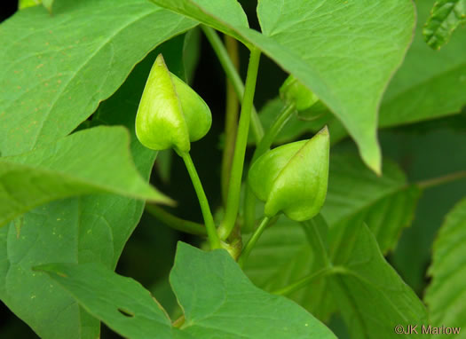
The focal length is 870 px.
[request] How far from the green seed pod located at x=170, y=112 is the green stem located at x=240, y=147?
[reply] 19mm
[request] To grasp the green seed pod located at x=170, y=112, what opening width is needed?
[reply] 16mm
